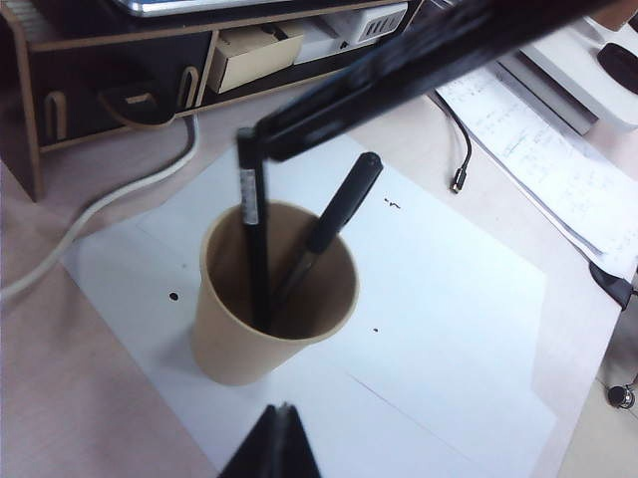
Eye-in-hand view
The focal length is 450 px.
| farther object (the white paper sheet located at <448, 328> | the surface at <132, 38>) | white paper sheet located at <448, 328> |
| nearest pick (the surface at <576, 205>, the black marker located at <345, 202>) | black marker located at <345, 202> |
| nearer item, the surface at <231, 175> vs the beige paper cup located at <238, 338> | beige paper cup located at <238, 338> |
